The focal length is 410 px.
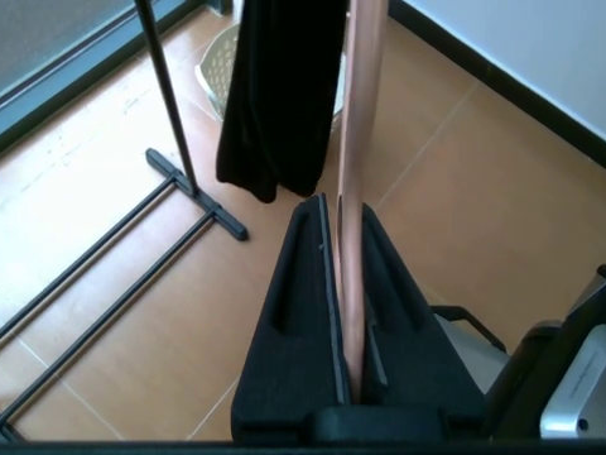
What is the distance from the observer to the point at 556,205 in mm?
1383

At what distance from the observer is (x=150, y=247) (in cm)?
116.9

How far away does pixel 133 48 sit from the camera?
1399 millimetres

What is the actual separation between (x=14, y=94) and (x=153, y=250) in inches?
26.39

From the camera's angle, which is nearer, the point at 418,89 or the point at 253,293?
the point at 253,293

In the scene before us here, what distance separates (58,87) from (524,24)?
4.911ft

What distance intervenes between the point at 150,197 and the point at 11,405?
622 millimetres

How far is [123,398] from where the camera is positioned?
1.028 metres

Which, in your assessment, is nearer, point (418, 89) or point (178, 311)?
point (178, 311)

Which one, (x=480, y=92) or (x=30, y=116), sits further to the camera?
(x=480, y=92)

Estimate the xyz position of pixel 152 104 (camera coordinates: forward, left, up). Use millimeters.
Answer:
(1337, 494, 402)

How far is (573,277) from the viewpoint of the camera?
129.9 centimetres

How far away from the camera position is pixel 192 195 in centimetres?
121.3

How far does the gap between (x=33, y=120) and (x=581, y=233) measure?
1.796 m

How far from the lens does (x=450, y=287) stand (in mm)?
1240

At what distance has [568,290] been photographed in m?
1.281

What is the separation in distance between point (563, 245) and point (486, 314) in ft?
1.239

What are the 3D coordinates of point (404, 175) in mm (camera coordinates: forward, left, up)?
(1357, -332, 173)

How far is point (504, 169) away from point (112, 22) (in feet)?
4.689

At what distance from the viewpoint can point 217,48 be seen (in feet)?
3.491

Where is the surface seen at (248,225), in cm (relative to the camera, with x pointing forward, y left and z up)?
(122.7, 16.5, 0.6)
